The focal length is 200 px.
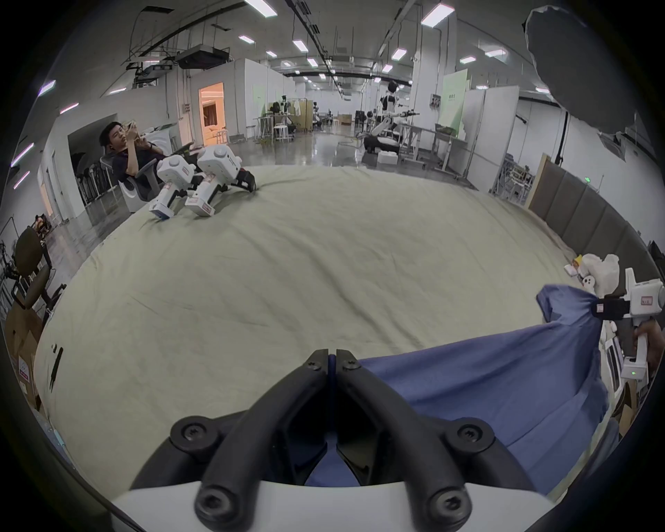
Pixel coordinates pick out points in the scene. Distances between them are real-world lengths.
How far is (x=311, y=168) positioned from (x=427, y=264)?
664 millimetres

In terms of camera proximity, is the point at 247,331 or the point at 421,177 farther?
the point at 421,177

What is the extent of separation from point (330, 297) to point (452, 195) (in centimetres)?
72.5

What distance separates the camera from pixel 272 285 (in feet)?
0.983

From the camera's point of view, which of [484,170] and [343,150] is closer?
[484,170]

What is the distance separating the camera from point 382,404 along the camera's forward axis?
0.060m

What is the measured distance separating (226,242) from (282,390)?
1.261 feet

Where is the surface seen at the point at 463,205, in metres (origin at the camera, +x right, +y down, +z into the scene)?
(0.504, -0.236, 0.625)

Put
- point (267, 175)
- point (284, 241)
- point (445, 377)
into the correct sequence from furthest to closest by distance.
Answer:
1. point (267, 175)
2. point (284, 241)
3. point (445, 377)

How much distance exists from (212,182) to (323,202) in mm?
336

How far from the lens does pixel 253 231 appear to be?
40.9 centimetres

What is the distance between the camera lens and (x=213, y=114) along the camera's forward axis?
4.425 metres

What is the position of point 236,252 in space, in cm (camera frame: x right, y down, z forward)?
(-18.9, -2.7, 35.4)

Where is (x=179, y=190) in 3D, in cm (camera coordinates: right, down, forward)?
(-53.4, -26.5, 51.2)

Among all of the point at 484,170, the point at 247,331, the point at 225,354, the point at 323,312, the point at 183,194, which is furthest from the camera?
the point at 484,170

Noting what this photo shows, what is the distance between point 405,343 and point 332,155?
3.754 metres

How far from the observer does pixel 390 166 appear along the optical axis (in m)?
2.894

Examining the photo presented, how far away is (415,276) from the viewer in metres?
0.331

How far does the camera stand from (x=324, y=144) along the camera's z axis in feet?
13.340

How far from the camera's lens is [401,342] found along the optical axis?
239 millimetres

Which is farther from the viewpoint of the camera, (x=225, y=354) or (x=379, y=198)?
(x=379, y=198)

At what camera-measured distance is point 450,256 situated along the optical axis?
381 mm

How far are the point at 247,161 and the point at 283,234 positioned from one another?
361.8 centimetres
